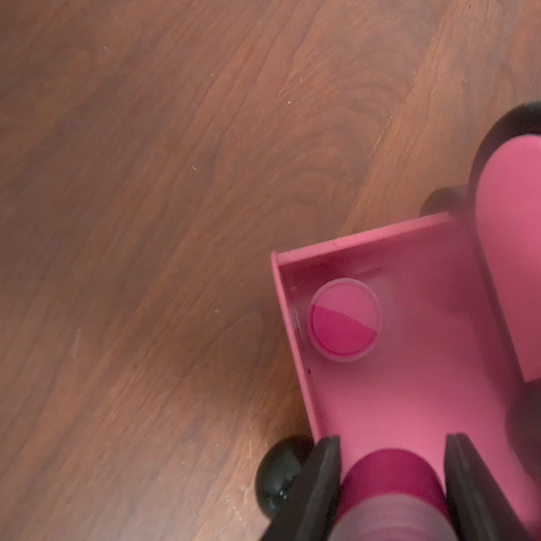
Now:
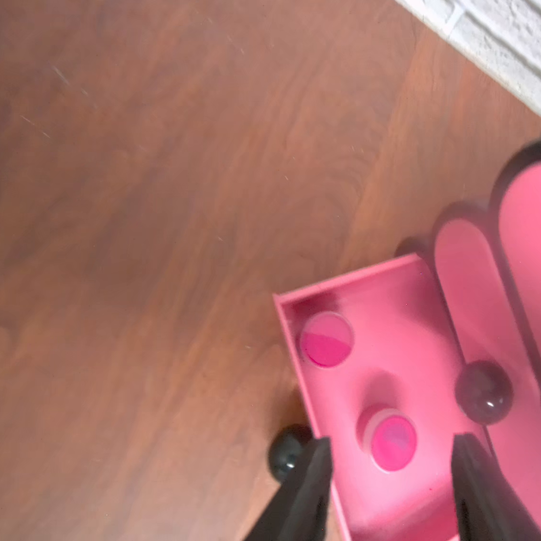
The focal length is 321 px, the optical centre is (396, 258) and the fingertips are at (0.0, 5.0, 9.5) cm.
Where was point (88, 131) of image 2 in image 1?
[41, 22]
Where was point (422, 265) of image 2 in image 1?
[459, 226]
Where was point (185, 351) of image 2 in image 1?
[132, 307]
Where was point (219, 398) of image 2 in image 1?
[170, 375]
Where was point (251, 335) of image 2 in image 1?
[222, 295]
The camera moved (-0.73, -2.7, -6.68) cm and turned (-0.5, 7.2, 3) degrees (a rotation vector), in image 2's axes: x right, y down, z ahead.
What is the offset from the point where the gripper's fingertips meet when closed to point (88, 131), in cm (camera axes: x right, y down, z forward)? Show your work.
Match in image 1: (41, 22)
Lens distortion: small
Without the rotation = (41, 22) rotated by (0.5, -7.2, -3) degrees = (-82, -1)
Disparity in x = -82 − 88 = -170 px
Pixels from centre = -82 − 396 = -478 px
Depth = (focal length × move right − pixels from centre × move ahead) ÷ disparity = (321 × (-0.73) − (-478) × (-6.68)) ÷ (-170) = (-234.33 − 3193.04) ÷ (-170) = -3427.37 ÷ (-170) = 20.2 cm
Right of the camera ≈ -19.4 cm
Down from the camera ≈ -7.5 cm
From the fingertips = (right, down, depth) − fingertips = (-19.4, -7.5, 20.2) − (0.0, 5.0, 9.5) = (-19.4, -12.5, 10.7) cm
Is that point where the fingertips would close? no
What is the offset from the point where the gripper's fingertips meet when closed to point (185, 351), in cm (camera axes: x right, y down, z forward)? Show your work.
Match in image 1: (132, 307)
Lens distortion: small
Without the rotation = (132, 307) rotated by (0.5, -7.2, -3) degrees = (60, 327)
Disparity in x = 60 − 185 = -125 px
Pixels from centre = 60 − 396 = -336 px
Depth = (focal length × move right − pixels from centre × move ahead) ÷ disparity = (321 × (-0.73) − (-336) × (-6.68)) ÷ (-125) = (-234.33 − 2244.48) ÷ (-125) = -2478.81 ÷ (-125) = 19.8 cm
Right of the camera ≈ -13.0 cm
Down from the camera ≈ 5.4 cm
From the fingertips = (right, down, depth) − fingertips = (-13.0, 5.4, 19.8) − (0.0, 5.0, 9.5) = (-13.0, 0.4, 10.3) cm
Is that point where the fingertips would close? no
